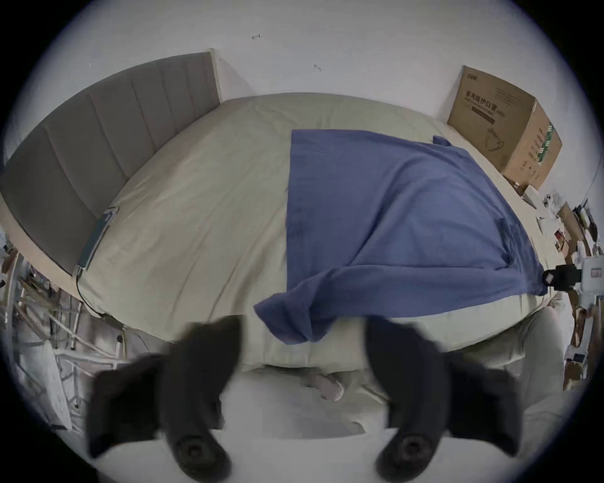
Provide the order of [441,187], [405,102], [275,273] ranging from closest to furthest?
1. [275,273]
2. [441,187]
3. [405,102]

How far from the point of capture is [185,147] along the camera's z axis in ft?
1.32

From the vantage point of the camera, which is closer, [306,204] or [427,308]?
[427,308]

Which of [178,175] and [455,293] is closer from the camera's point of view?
[455,293]

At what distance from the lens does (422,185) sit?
28.1cm

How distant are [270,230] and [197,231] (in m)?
0.11

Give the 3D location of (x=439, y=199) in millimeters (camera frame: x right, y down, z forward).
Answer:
(254, -79, 263)

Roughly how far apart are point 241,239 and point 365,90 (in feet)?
3.69

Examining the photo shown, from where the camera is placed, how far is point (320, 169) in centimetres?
30.3

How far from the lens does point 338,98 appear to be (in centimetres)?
71.1

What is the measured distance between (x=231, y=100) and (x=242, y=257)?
1.08m

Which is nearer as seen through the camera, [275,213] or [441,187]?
[275,213]

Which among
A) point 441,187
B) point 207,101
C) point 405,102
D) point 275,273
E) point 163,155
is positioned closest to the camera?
point 275,273

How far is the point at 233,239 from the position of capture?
217mm

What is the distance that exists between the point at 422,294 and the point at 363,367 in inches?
3.95

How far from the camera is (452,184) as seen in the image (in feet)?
0.97

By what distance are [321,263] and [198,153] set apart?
41.1cm

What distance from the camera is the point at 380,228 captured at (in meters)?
0.22

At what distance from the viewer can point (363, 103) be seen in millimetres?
674

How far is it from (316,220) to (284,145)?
0.769ft

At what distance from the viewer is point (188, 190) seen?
11.04 inches

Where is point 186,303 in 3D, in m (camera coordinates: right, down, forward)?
(-0.131, 0.069, 0.168)

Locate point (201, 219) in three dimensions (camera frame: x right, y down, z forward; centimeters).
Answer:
(-15.1, -3.5, 23.9)
